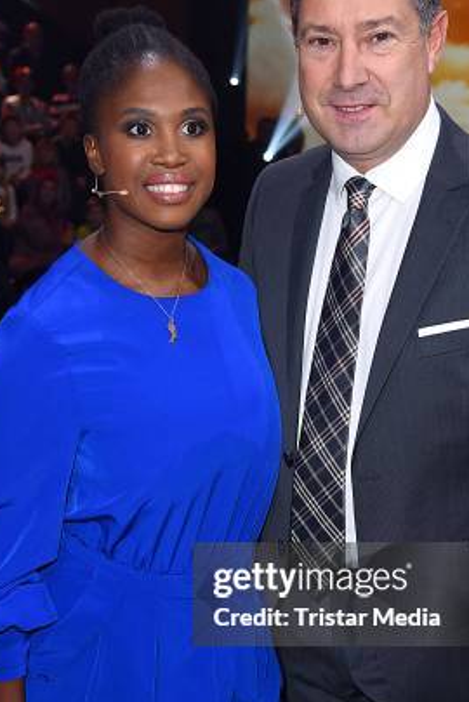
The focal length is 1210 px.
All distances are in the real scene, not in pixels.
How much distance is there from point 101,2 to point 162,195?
6.93 meters

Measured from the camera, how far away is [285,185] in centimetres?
198

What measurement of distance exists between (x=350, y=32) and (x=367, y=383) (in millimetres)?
490

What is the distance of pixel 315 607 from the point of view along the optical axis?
5.80 ft

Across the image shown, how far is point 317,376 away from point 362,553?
0.26m

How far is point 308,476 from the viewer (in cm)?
175

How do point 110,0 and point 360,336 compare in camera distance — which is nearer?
point 360,336

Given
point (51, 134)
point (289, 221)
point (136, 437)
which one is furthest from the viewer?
point (51, 134)

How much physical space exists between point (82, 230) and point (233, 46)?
176 centimetres

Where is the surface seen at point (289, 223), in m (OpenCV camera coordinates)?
(0.09, -0.20, 1.91)

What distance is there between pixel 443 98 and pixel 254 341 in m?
6.29

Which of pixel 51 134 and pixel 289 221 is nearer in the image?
pixel 289 221

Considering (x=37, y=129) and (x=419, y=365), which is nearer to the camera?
(x=419, y=365)

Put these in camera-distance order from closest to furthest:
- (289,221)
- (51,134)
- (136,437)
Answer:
(136,437) → (289,221) → (51,134)

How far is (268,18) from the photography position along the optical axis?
769 cm

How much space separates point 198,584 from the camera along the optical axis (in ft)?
5.47

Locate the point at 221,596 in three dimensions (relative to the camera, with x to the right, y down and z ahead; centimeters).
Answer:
(-2, 35, 169)

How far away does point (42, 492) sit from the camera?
1572mm

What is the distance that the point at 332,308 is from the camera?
68.5 inches

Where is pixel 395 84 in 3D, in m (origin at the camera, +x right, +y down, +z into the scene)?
(0.23, -0.37, 1.72)

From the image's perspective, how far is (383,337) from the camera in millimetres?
1664

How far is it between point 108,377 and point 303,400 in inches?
12.5

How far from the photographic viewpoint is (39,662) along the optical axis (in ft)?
5.49
